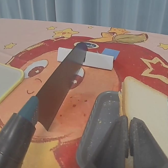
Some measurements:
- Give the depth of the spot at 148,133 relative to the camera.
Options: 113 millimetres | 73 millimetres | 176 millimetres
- 73 millimetres
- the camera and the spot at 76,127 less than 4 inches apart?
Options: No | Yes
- No
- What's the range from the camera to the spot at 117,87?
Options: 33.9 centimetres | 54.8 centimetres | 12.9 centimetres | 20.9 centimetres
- 20.9 centimetres
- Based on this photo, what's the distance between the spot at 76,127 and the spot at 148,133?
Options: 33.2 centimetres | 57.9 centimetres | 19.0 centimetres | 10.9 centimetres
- 10.9 centimetres
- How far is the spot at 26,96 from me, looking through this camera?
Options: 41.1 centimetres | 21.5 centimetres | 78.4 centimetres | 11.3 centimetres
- 21.5 centimetres
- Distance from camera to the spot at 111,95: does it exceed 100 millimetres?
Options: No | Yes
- Yes
